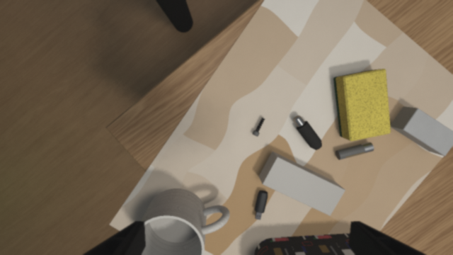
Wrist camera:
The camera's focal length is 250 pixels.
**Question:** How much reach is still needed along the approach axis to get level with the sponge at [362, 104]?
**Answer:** 23 centimeters.

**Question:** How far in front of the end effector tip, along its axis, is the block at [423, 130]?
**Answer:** 24 centimeters.

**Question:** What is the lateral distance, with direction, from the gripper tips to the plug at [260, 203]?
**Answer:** 4 centimeters right.

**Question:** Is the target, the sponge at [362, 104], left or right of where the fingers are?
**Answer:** Right.

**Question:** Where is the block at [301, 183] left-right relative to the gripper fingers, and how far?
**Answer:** 10 centimeters right.

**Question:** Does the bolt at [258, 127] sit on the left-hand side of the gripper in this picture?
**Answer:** No.

